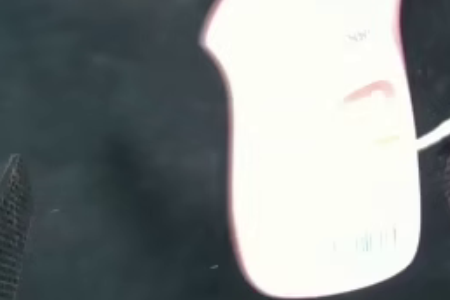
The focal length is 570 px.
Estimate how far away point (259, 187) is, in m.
0.147
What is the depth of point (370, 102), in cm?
14.1
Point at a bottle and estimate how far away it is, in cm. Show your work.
Position in the image: (302, 34)
Opposite edges: (227, 90), (405, 77)
Apparent size = √((405 − 227)² + (90 − 77)²) = 178 px
Actual size ≈ 4.4 cm
Distance from the camera = focal length × actual size ÷ apparent size = 570 × 4.4 ÷ 178 = 14.1 cm
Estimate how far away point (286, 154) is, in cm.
14.3
